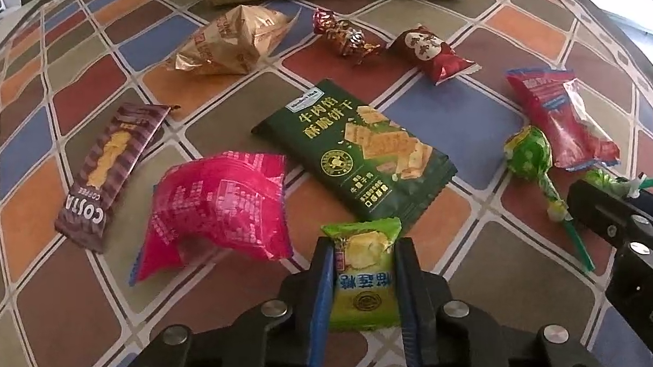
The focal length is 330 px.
Is it left or right that the brown Costa bar needs to move in order to be horizontally centred in the image? Answer: Right.
To place the brown Costa bar at the dark green cracker pack, which direction across the image would it travel, left or right? Answer: Right.
Taking the small green snack packet at (366, 282) as the starting point, is the dark green cracker pack up or down in the frame? Answer: Up.
In terms of distance from the camera, is the gold packet at (234, 40) closer or farther than the pink bag at (218, 207)? Answer: Farther.
For the brown Costa bar to reach the small green snack packet at (366, 282), which vertical direction in the image does it need to move? Answer: Down.
